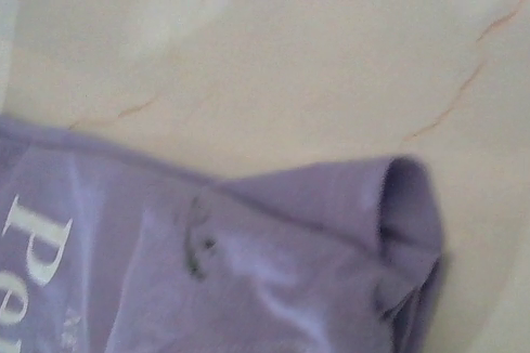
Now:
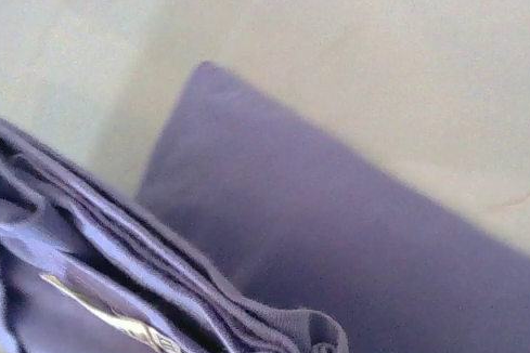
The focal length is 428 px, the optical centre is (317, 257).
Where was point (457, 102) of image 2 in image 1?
[353, 19]
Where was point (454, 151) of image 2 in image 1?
[358, 78]
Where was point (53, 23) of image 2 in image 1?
out of view
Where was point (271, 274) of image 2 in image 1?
hidden
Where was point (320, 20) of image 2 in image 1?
out of view
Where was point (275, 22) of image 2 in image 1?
out of view
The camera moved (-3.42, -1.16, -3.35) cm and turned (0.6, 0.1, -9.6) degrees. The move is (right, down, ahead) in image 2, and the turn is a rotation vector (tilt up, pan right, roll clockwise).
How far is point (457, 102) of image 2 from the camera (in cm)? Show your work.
Same point in image 1: (353, 19)
Lens distortion: small
Without the rotation = (353, 19) rotated by (-0.6, -0.1, 9.6) degrees = (391, 34)
Shift in y = 34 - 102 = -68 px
Pixels from centre = 34 - 257 = -223 px
Depth = (focal length × move down - pixels from centre × move ahead) / shift = (428 × (-1.16) - (-223) × (-3.35)) / (-68) = (-496.48 - 747.05) / (-68) = -1243.53 / (-68) = 18.3 cm
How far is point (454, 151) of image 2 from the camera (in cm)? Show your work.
Same point in image 1: (358, 78)
Lens distortion: small
Without the rotation = (358, 78) rotated by (-0.6, -0.1, 9.6) degrees = (386, 92)
Shift in x = 386 - 454 = -68 px
Pixels from centre = 386 - 317 = 69 px
Depth = (focal length × move right - pixels from centre × move ahead) / shift = (428 × (-3.42) - 69 × (-3.35)) / (-68) = (-1463.76 - (-231.15)) / (-68) = -1232.61 / (-68) = 18.1 cm
